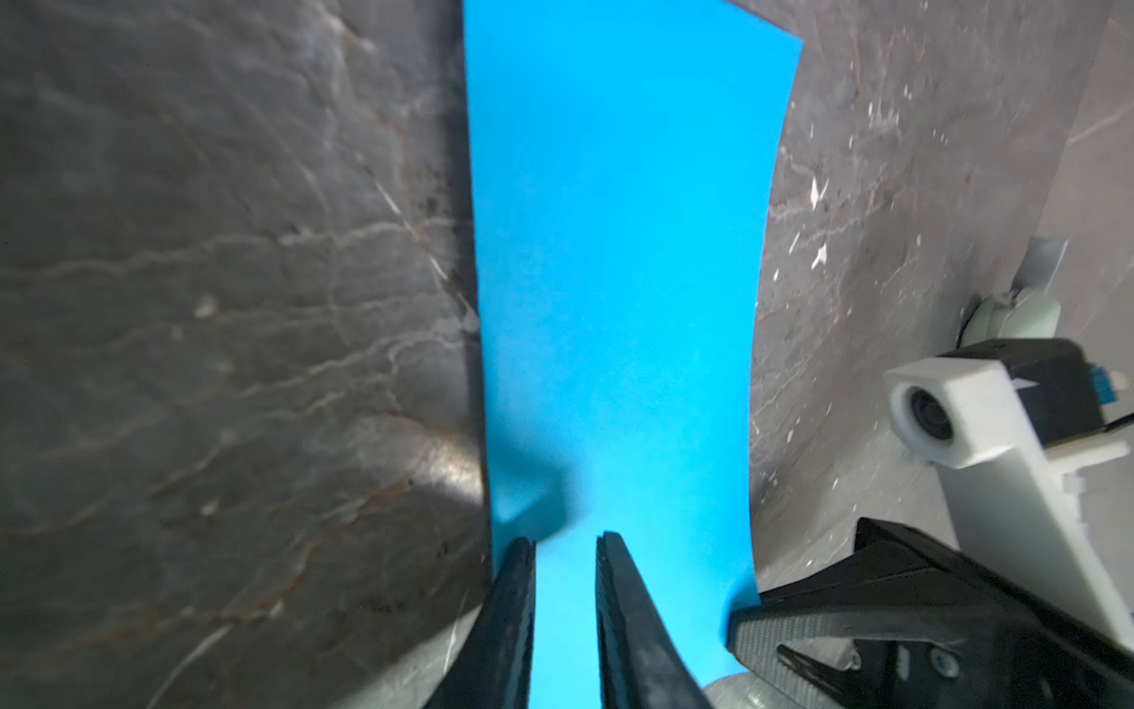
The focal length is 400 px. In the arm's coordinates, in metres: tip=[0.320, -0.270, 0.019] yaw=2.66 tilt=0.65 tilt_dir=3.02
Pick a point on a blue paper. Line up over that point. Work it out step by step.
Blue paper: at (628, 99)
Where the gripper would land: (550, 552)
Offset right in the image ≈ 0.019 m
Offset up in the image ≈ 0.097 m
Image right, in the arm's axes = (cos(yaw), sin(yaw)) = (cos(2.66), sin(2.66)) = (-0.886, 0.463)
Image up, in the arm's axes = (-sin(yaw), cos(yaw)) = (-0.463, -0.886)
Move = offset right × image right + offset up × image up = 0.019 × (-0.886, 0.463) + 0.097 × (-0.463, -0.886) = (-0.062, -0.077) m
New position = tip + move = (0.320, -0.270) + (-0.062, -0.077) = (0.258, -0.347) m
Length of the move = √((-0.062)² + (-0.077)²) = 0.099 m
Already lined up (within 0.02 m)? 0.099 ≥ 0.02, so no
